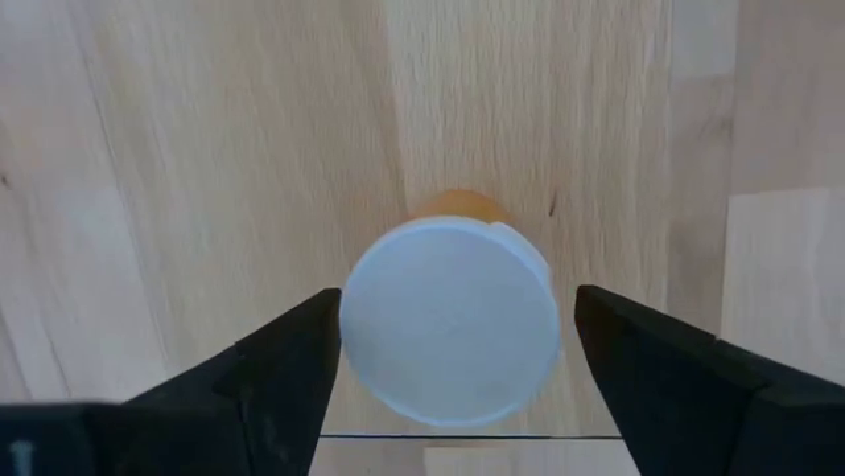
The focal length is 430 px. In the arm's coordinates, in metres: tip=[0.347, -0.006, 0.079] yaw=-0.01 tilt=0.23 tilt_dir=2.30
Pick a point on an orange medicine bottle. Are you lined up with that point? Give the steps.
Orange medicine bottle: pixel (449, 324)
Going straight down, the gripper lands at: (464, 310)
Gap right in the picture ≈ -0.001 m
Gap up in the picture ≈ 0.006 m, after correcting for the viewing angle (in raw pixels, the point is below the landing spot)
Picture right, in the arm's axes = (cos(yaw), sin(yaw)) = (cos(-0.01), sin(-0.01)) = (1.000, -0.010)
Picture up, in the arm's axes = (-sin(yaw), cos(yaw)) = (0.010, 1.000)
Move = gap right × picture right + gap up × picture up = -0.001 × (1.000, -0.010) + 0.006 × (0.010, 1.000) = (-0.001, 0.006) m
Goal = tip + move = (0.347, -0.006) + (-0.001, 0.006) = (0.346, 0.000) m
Length of the move = √((-0.001)² + 0.006²) = 0.006 m
Lined up (within 0.02 m)? 0.006 < 0.02, so yes
